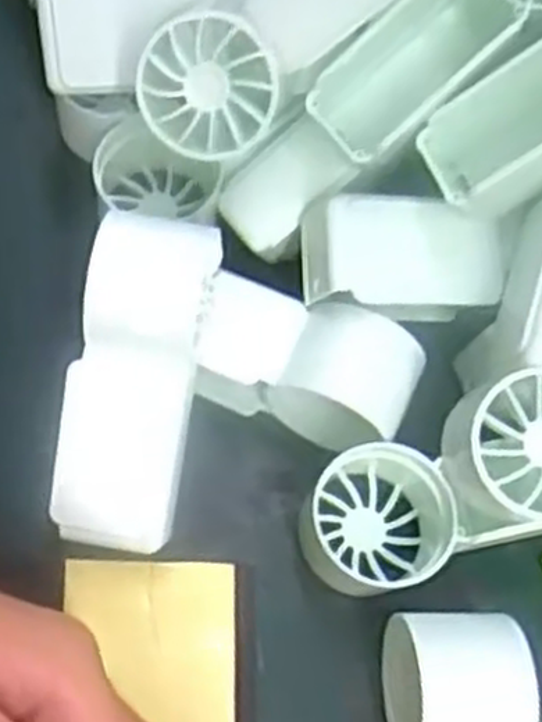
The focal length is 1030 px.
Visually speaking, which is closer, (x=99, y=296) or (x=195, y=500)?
(x=99, y=296)

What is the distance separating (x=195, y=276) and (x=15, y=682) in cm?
11.4

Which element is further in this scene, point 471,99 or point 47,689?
point 471,99

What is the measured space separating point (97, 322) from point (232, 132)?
65 mm

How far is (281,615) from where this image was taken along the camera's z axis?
31.1 centimetres

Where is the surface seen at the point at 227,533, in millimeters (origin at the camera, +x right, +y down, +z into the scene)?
(-14, 53, 313)

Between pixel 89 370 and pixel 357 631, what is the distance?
113mm

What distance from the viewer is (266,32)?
27.4cm

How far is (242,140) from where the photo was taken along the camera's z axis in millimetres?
288

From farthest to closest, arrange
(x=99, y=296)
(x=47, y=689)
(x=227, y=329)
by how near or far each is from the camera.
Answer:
(x=227, y=329), (x=99, y=296), (x=47, y=689)

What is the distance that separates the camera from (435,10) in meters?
0.301

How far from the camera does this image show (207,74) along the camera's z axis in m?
0.279

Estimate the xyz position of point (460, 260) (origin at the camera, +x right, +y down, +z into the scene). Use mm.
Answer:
(56, -30, 321)

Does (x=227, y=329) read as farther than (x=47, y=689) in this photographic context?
Yes

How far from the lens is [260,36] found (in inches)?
10.77

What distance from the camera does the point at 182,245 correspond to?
27.8 centimetres

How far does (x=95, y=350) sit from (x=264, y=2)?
102mm

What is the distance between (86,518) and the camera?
0.947 ft

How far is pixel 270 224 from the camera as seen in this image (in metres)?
0.325

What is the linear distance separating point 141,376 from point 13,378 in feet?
0.205

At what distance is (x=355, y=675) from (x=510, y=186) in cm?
14.8

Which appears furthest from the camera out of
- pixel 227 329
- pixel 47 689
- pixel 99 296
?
pixel 227 329

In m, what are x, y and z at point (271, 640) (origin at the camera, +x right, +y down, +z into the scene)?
(0.000, 0.084, 0.309)
